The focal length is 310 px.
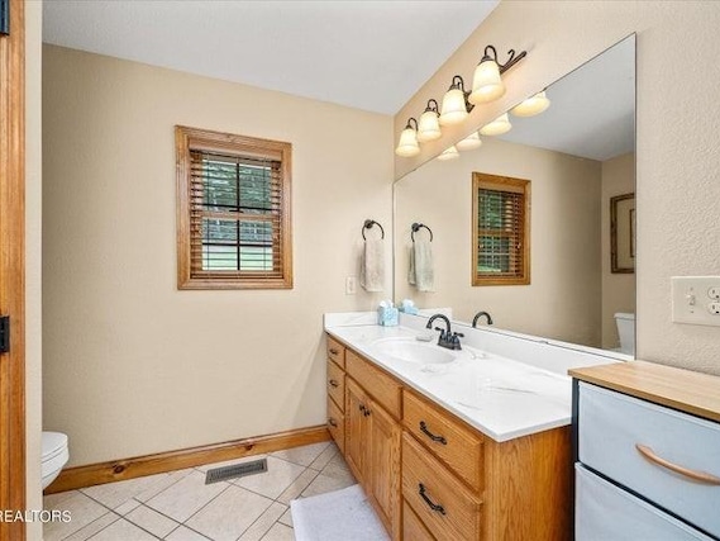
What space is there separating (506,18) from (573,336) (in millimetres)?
1388

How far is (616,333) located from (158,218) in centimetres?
224

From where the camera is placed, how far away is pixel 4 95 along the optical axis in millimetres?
797

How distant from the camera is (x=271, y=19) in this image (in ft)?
5.07

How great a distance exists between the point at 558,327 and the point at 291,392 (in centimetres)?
166

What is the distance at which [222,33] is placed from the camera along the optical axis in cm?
164

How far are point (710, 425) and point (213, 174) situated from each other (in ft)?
7.56

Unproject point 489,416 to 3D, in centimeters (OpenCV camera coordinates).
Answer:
(33, 37, 81)

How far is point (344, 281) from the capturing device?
2.28m

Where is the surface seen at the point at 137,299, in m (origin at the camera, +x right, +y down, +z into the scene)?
(-1.29, 0.17, 1.82)

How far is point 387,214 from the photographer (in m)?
2.42

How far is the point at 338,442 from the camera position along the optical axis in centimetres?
196

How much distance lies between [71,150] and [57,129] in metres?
0.12

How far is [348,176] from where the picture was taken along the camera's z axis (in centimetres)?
231

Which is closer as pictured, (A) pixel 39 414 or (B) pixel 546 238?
(A) pixel 39 414

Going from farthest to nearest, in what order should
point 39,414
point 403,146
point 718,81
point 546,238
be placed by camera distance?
point 403,146 → point 546,238 → point 39,414 → point 718,81

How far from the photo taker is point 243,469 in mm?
1888

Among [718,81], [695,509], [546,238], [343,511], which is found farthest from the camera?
[343,511]

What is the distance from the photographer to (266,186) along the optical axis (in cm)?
213

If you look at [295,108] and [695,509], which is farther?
[295,108]

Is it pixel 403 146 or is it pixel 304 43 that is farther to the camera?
pixel 403 146

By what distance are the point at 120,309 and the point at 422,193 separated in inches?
77.4

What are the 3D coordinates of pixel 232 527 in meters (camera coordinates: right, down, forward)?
(-0.59, 1.19, 1.45)
